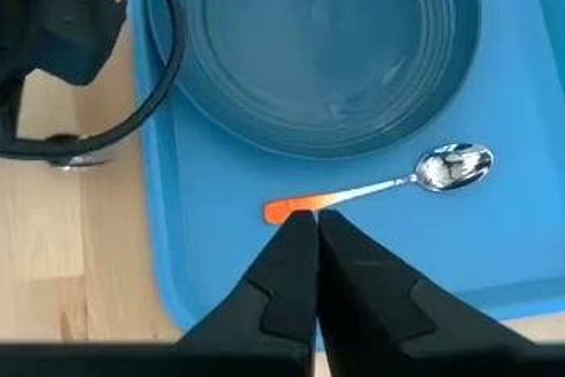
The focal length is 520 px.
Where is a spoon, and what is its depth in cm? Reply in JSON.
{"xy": [453, 167], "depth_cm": 38.6}
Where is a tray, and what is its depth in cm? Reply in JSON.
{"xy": [524, 241], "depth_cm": 39.2}
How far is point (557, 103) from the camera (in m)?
0.417
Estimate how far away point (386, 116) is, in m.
0.390
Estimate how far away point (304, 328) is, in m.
0.063
